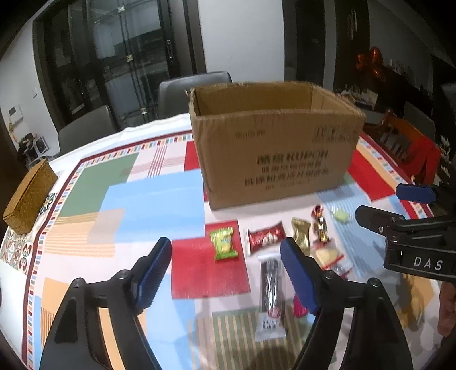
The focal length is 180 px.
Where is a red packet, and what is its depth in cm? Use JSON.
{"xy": [265, 236], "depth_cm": 20.8}
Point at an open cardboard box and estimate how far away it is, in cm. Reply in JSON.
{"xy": [274, 148], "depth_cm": 18.9}
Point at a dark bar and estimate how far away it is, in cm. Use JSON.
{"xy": [271, 285], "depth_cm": 16.9}
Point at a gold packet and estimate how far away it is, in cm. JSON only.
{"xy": [301, 235], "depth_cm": 21.2}
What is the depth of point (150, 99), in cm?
122.0
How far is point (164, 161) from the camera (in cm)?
37.4
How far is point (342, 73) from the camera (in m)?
1.545
